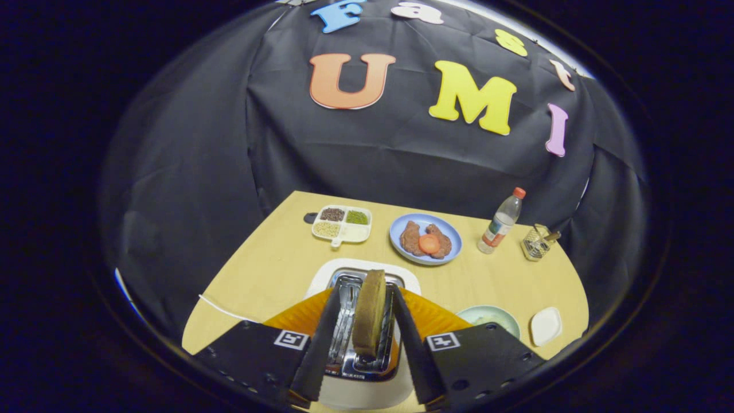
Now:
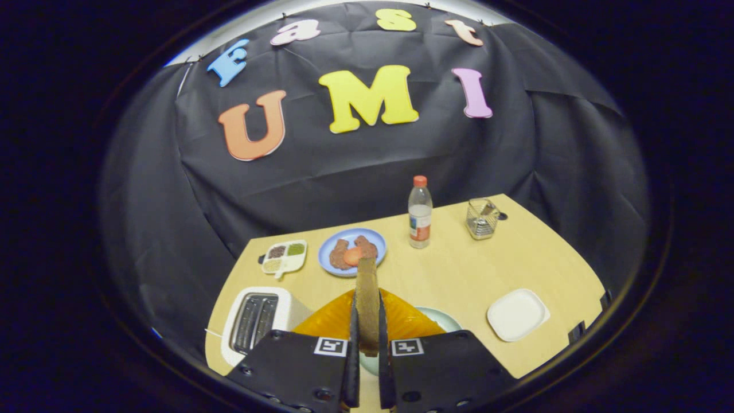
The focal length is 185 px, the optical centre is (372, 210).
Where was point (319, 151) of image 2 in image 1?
[408, 126]
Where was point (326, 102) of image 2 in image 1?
[435, 85]
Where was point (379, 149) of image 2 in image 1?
[466, 148]
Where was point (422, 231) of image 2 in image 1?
[499, 238]
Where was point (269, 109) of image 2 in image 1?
[372, 68]
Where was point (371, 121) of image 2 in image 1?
[469, 120]
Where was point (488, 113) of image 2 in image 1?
[562, 153]
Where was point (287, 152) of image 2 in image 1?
[375, 115]
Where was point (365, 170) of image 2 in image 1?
[447, 162]
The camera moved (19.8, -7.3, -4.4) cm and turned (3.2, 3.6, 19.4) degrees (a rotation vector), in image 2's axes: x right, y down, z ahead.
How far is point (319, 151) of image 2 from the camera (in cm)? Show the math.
In image 1: (408, 126)
Lens distortion: too large to triangulate
Depth by eye ~ 66.6 cm
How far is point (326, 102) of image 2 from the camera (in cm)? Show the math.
In image 1: (435, 85)
Lens distortion: too large to triangulate
Depth by eye ~ 57.2 cm
